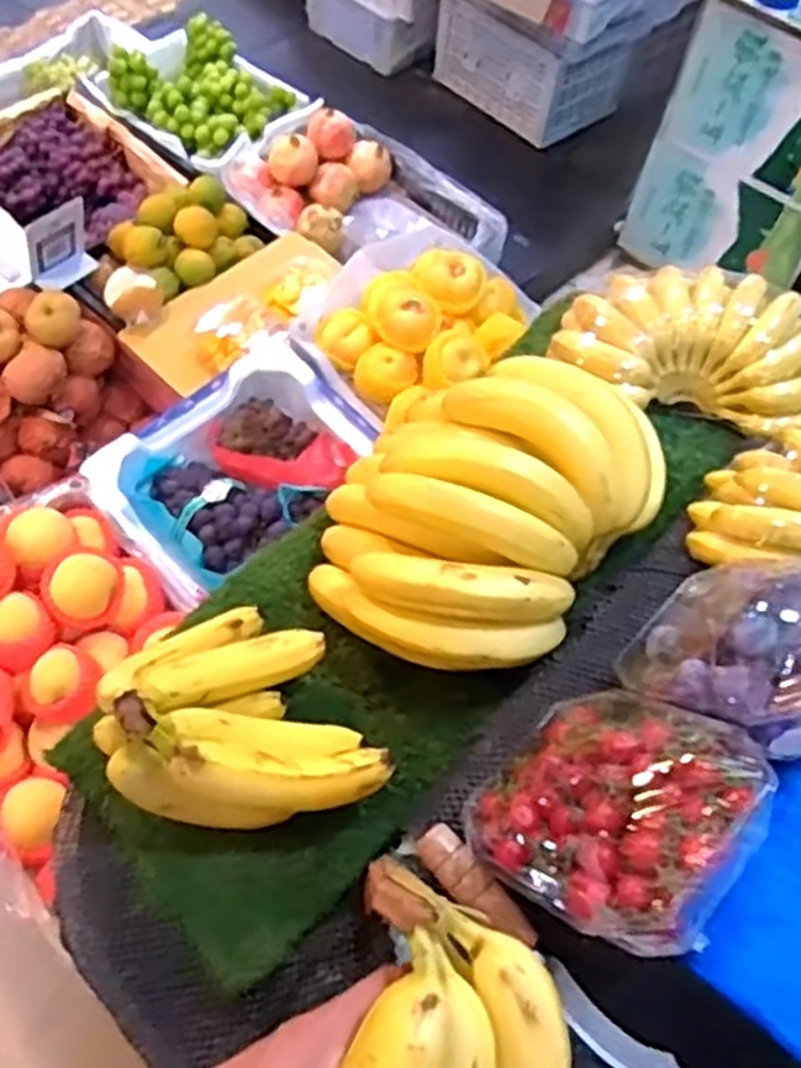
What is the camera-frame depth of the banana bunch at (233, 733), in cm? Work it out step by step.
Edge pixels: (96, 748), (384, 749)
True span across the line of sight ≈ 19.3 cm
Span in pixels = √((384 − 96)² + (749 − 748)²) = 288 px
Focal length ≈ 890 px
Distance from the camera = focal length × true span ÷ span in pixels = 890 × 19.3 ÷ 288 = 59.6 cm
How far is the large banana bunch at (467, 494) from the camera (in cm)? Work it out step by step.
Edge pixels: (593, 374), (382, 651)
True span across the line of sight ≈ 26.1 cm
Span in pixels = √((593 − 382)² + (651 − 374)²) = 348 px
Distance from the camera = focal length × true span ÷ span in pixels = 890 × 26.1 ÷ 348 = 66.8 cm
